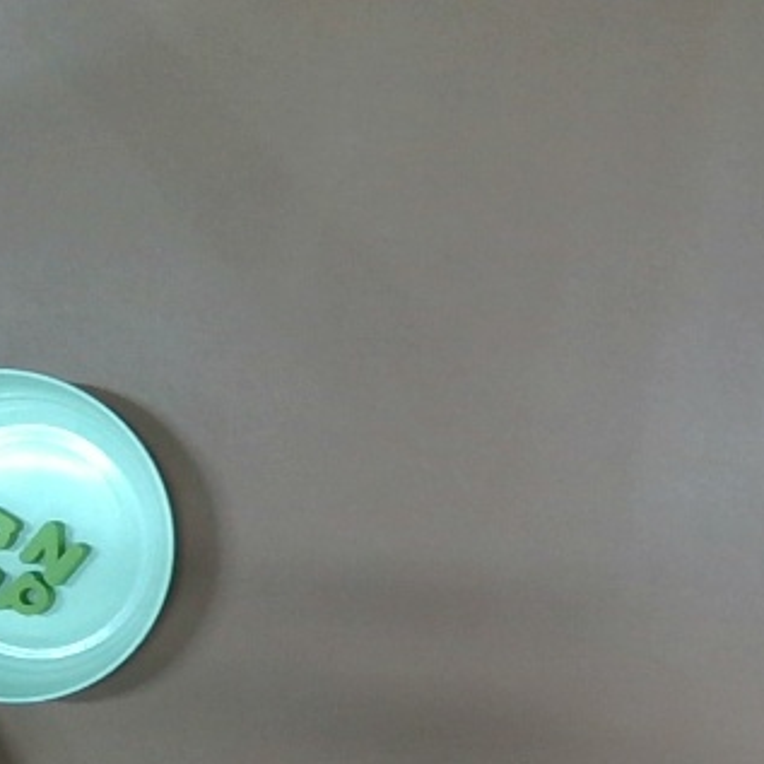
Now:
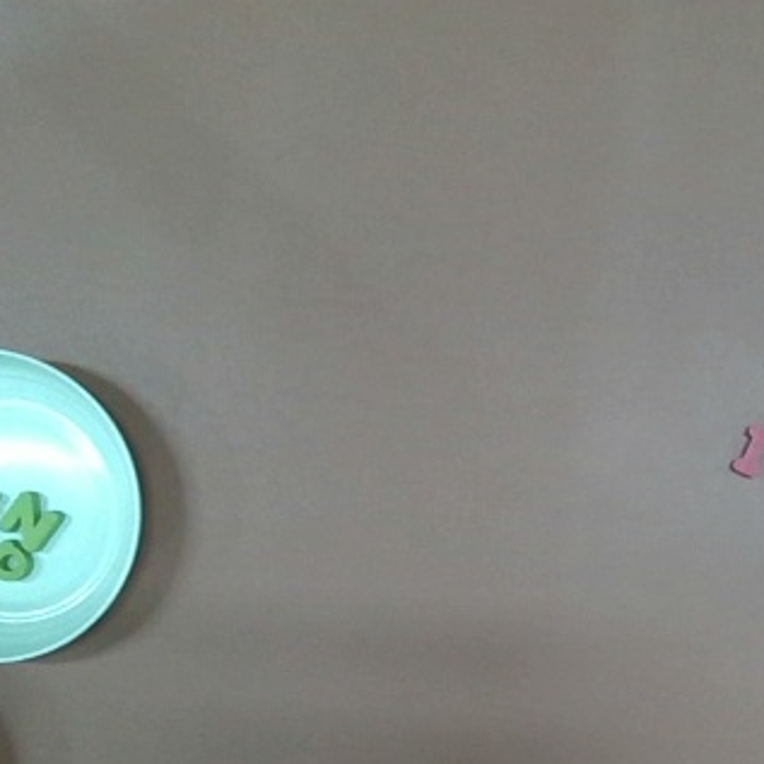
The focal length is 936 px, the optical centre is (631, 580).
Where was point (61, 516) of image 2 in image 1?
[87, 549]
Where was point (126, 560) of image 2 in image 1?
[156, 599]
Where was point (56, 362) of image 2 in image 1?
[89, 387]
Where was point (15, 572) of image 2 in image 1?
[35, 606]
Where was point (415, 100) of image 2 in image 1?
[486, 131]
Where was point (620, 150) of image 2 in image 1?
[700, 198]
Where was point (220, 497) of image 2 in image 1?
[257, 538]
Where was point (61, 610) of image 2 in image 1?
[83, 649]
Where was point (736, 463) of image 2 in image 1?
out of view
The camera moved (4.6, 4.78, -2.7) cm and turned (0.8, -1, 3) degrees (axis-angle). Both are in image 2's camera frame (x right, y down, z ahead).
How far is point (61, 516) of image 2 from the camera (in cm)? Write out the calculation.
Match in image 1: (87, 549)
Lens distortion: small
Corrected for the turn = (87, 549) rotated by (-0.8, 1, -3) degrees = (108, 590)
Disparity in y = 590 - 516 = 74 px
Pixels from centre = 590 - 580 = 10 px
Depth = (focal length × move down - pixels from centre × move ahead) / disparity = (936 × 4.78 - 10 × (-2.7)) / 74 = (4474.08 - (-27)) / 74 = 4501.08 / 74 = 60.8 cm
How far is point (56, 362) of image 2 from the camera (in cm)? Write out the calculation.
Match in image 1: (89, 387)
Lens distortion: small
Corrected for the turn = (89, 387) rotated by (-0.8, 1, -3) degrees = (103, 430)
Disparity in y = 430 - 362 = 68 px
Pixels from centre = 430 - 580 = -150 px
Depth = (focal length × move down - pixels from centre × move ahead) / disparity = (936 × 4.78 - (-150) × (-2.7)) / 68 = (4474.08 - 405) / 68 = 4069.08 / 68 = 59.8 cm
